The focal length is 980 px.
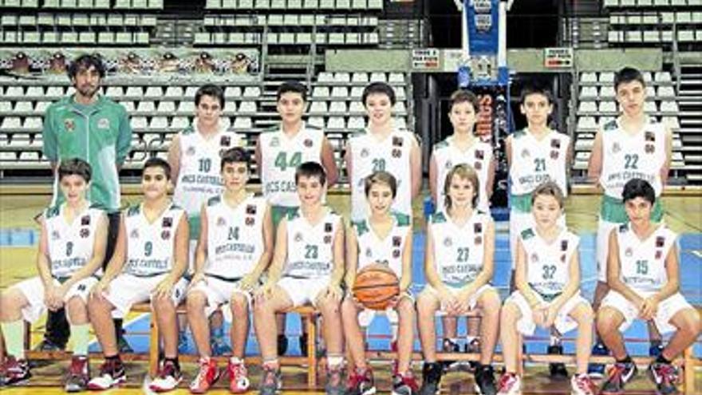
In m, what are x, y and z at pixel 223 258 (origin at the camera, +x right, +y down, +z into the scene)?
(-0.71, 0.35, 5.52)

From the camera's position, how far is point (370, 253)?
536cm

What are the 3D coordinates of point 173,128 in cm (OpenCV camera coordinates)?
(-355, -139, 1962)

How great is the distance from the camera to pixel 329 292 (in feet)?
16.9

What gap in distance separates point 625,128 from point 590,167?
0.30 meters

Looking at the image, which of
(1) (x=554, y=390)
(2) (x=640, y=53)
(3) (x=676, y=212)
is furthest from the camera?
(2) (x=640, y=53)

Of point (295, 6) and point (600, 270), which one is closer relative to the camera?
point (600, 270)

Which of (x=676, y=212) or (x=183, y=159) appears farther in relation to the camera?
(x=676, y=212)

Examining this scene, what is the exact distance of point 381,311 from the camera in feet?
16.7

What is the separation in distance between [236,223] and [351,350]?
101 centimetres

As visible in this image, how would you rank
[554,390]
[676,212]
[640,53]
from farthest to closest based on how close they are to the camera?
[640,53] > [676,212] > [554,390]

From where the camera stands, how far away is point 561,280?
5230 mm

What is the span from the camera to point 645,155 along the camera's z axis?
18.2ft

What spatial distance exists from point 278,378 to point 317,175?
1.10 metres

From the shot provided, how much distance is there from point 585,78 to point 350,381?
54.3 feet

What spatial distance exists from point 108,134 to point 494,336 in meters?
2.67

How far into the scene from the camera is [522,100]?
18.5 feet

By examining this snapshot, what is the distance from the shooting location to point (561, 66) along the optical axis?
2005 cm

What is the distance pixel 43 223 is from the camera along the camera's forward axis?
5.56m

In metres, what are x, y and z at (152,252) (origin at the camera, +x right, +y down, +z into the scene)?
(-1.12, 0.31, 5.54)

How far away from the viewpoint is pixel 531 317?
5.04 m

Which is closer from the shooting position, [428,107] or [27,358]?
[27,358]

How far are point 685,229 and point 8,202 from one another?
10.9 m
